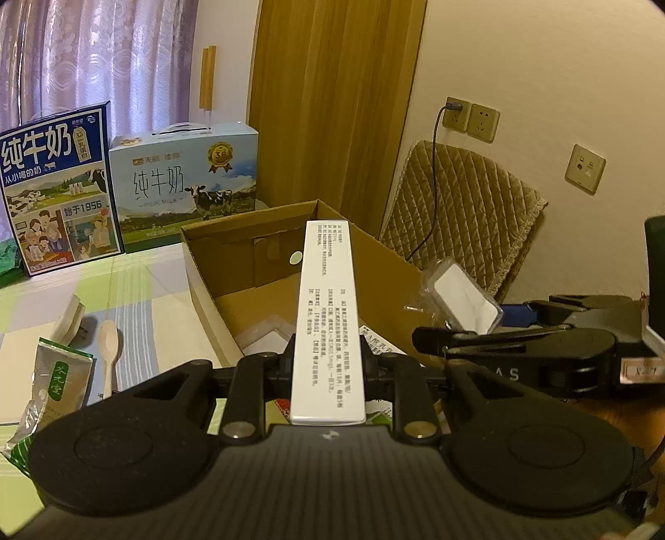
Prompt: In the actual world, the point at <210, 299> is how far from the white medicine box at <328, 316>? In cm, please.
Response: 17.7cm

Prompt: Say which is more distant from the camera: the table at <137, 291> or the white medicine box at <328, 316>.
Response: the table

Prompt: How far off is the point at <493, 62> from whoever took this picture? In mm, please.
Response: 583mm

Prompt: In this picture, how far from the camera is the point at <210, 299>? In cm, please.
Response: 26.0cm

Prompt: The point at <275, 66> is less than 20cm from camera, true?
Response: no

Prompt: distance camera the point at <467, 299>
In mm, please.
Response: 210mm

